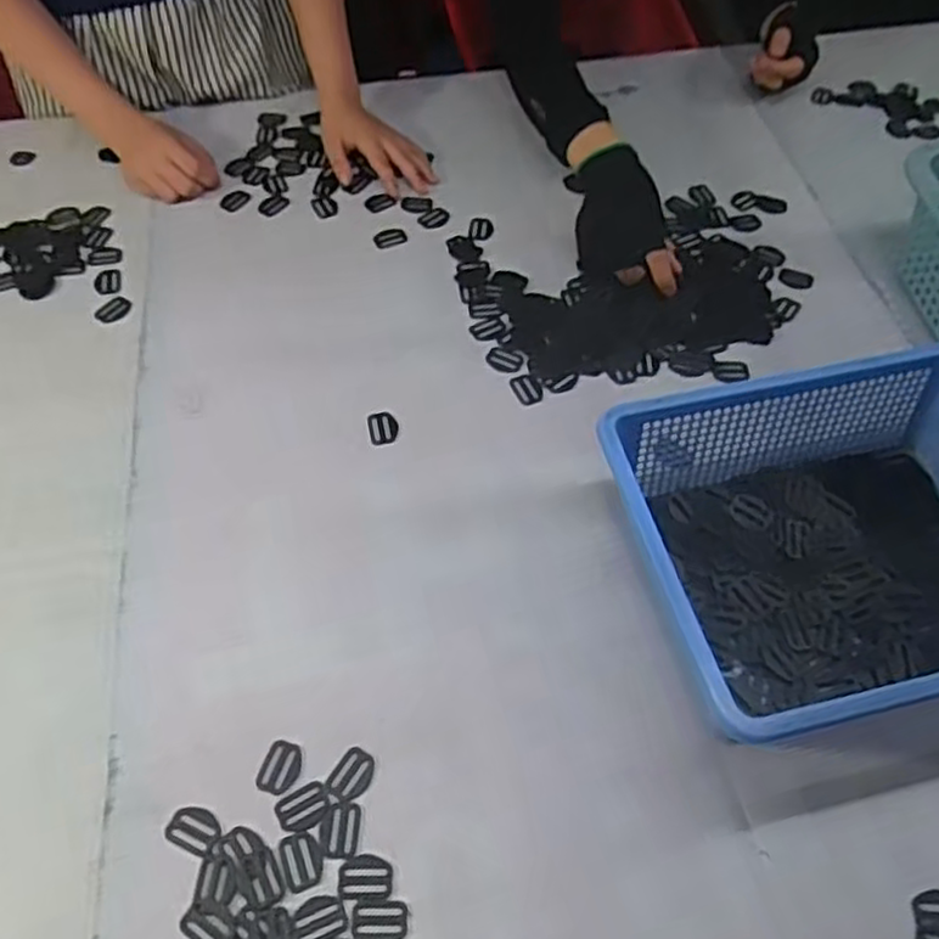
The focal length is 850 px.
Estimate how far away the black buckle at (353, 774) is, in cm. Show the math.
Edge pixels: (369, 754), (336, 798)
Physical size ≈ 3.6 cm
Apparent size = √((369 - 336)² + (798 - 754)²) = 55 px
Distance from the camera = focal length × physical size / apparent size = 850 × 3.6 / 55 = 55.6 cm
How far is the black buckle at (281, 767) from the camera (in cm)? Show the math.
Edge pixels: (292, 742), (270, 794)
Physical size ≈ 3.6 cm
Apparent size = √((292 - 270)² + (794 - 742)²) = 56 px
Distance from the camera = focal length × physical size / apparent size = 850 × 3.6 / 56 = 54.6 cm
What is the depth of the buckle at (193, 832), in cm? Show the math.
Edge pixels: (172, 815), (216, 841)
Physical size ≈ 3.2 cm
Apparent size = √((216 - 172)² + (841 - 815)²) = 51 px
Distance from the camera = focal length × physical size / apparent size = 850 × 3.2 / 51 = 53.3 cm
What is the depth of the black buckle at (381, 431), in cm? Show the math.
Edge pixels: (383, 410), (383, 446)
Physical size ≈ 2.9 cm
Apparent size = 446 - 410 = 36 px
Distance from the camera = focal length × physical size / apparent size = 850 × 2.9 / 36 = 68.5 cm
